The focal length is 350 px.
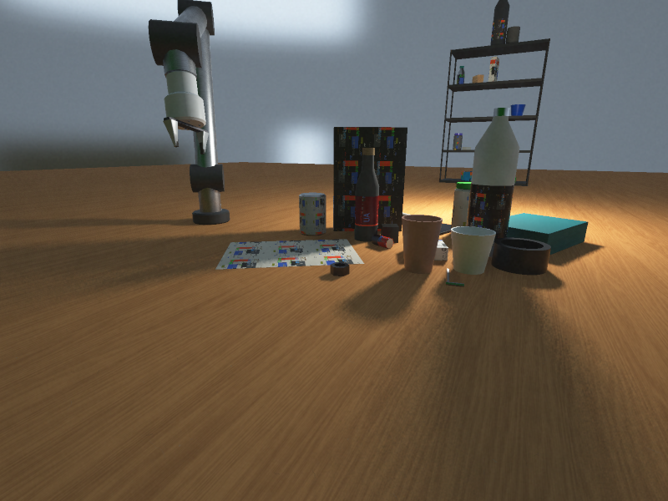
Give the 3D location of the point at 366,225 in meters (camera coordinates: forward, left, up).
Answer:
(0.888, -0.081, 0.064)

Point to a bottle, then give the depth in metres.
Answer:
[366, 199], 0.870 metres

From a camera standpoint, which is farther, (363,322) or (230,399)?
(363,322)

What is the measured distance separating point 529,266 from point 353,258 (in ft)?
1.117

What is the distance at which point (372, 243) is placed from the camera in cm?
86.5

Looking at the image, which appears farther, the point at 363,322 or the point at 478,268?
the point at 478,268

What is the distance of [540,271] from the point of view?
2.182 feet

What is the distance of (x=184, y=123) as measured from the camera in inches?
30.04

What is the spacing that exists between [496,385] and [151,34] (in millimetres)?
877

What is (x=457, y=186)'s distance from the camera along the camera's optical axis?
94.2cm

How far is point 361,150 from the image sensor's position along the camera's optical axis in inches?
37.44

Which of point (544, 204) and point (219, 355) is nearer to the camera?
point (219, 355)

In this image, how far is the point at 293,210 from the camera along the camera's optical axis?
4.495ft

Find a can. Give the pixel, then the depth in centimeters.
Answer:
[312,214], 93.5 centimeters

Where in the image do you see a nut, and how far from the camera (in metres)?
(339, 269), 0.648 metres

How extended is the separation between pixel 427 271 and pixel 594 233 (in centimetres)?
66.7

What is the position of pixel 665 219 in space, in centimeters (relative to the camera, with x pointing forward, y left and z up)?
(122.4, -115.5, 10.9)

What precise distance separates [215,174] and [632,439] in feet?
3.474

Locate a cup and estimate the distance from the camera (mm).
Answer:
(471, 249), 644 mm

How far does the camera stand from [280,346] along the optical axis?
0.418m

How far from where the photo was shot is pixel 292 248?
0.834 metres
